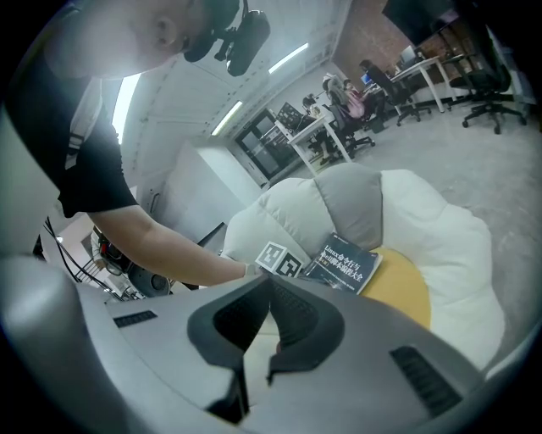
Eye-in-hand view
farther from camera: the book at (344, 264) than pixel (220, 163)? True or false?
False
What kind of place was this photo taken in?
An office with desks and chairs
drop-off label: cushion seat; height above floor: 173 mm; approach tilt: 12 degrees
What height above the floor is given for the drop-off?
The height given for the drop-off is 173 mm above the floor.
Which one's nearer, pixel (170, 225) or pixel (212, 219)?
pixel (212, 219)
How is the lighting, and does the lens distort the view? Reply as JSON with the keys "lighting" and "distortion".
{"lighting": "bright, from ceiling strip lights", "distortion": "strong wide-angle curve with dark corners"}
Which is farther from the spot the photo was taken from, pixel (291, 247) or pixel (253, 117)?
pixel (253, 117)
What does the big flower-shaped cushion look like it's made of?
It seems to be made of soft, padded fabric.
